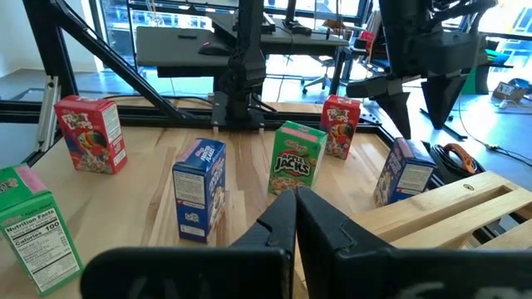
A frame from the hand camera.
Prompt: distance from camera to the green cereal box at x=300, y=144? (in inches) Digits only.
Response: 15.8

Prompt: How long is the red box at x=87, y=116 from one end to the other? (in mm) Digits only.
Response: 126

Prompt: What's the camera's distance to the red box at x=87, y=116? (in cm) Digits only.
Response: 40.7

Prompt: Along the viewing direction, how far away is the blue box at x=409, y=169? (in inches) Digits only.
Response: 14.9

